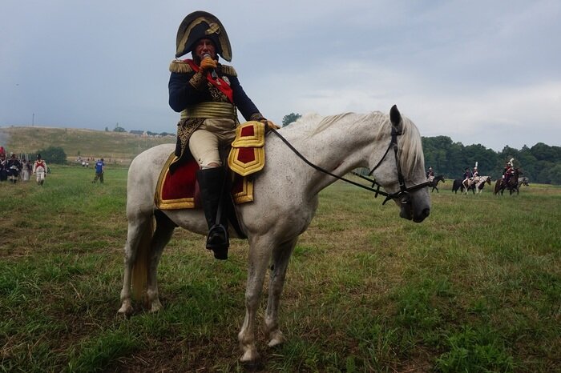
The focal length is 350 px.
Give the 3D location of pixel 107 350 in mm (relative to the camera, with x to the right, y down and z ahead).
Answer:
(-1562, 1490, 3186)

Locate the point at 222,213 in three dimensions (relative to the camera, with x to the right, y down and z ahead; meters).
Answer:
(-0.55, 0.25, 3.32)

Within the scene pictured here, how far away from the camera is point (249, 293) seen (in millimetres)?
3262

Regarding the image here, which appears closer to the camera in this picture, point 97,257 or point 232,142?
point 232,142

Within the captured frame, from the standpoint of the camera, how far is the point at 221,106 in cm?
375

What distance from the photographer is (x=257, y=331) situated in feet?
12.8

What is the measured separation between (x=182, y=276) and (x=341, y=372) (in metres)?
2.92

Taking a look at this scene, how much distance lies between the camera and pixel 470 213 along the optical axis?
39.6 ft

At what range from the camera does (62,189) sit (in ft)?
54.4

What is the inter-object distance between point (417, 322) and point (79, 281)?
14.3ft

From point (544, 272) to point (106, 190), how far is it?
18269 mm

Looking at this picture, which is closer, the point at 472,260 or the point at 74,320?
the point at 74,320

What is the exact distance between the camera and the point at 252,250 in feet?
10.6

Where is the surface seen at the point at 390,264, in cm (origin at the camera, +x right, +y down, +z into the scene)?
(188, 133, 599)

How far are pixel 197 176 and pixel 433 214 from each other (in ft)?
33.2

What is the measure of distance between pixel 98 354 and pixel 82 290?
1.68 meters

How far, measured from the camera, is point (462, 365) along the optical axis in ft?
10.1

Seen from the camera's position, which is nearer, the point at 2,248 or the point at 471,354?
the point at 471,354

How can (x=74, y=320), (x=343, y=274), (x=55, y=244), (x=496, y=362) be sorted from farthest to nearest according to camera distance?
(x=55, y=244), (x=343, y=274), (x=74, y=320), (x=496, y=362)

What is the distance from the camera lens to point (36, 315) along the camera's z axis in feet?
12.4

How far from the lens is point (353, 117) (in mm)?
3293

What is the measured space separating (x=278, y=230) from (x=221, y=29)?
2308mm

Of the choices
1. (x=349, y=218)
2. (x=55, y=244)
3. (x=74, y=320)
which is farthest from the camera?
(x=349, y=218)
